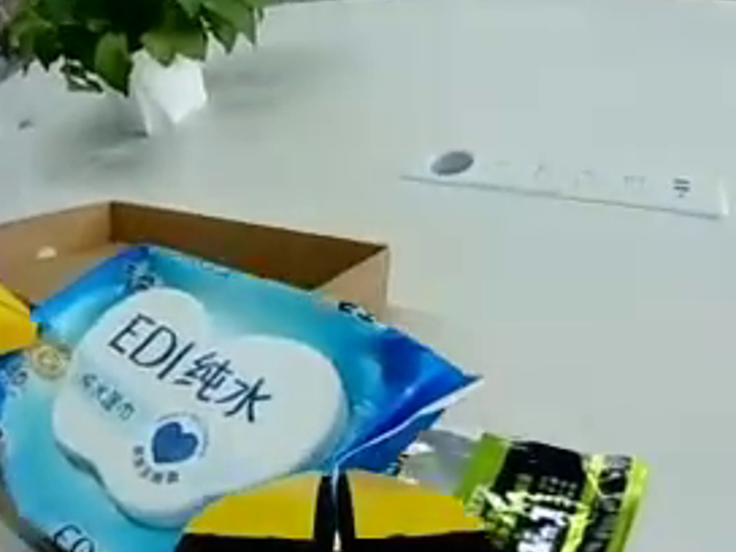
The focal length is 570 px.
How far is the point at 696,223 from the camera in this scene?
1.274 ft

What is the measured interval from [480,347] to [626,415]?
0.104 metres

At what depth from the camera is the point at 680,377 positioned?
29.9 centimetres

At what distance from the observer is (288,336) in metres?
0.174

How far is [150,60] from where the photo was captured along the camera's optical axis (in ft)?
2.232

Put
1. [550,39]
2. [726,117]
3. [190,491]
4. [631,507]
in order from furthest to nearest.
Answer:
[550,39]
[726,117]
[631,507]
[190,491]

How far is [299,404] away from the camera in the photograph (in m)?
0.154

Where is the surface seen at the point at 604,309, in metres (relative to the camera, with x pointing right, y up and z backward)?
(0.156, -0.024, -0.354)

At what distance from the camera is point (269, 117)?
70.2 centimetres

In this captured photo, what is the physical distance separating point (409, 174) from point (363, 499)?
17.54 inches

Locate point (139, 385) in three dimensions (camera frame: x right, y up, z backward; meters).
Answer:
(-0.072, -0.036, -0.169)

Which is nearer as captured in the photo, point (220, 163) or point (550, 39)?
point (220, 163)

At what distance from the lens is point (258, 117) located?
2.324ft

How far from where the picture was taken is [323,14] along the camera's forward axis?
1039 mm

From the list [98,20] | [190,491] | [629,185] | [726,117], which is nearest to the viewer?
[190,491]

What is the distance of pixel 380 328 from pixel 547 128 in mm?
437

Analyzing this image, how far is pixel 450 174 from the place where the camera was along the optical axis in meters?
0.510

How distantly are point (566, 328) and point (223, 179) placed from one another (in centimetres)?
40.5

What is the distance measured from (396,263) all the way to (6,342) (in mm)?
302

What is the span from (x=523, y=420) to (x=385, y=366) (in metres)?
0.183

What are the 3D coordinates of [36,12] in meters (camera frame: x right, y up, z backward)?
(-0.436, 0.342, -0.600)

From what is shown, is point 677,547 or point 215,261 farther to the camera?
point 215,261

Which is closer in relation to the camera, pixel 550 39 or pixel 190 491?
pixel 190 491
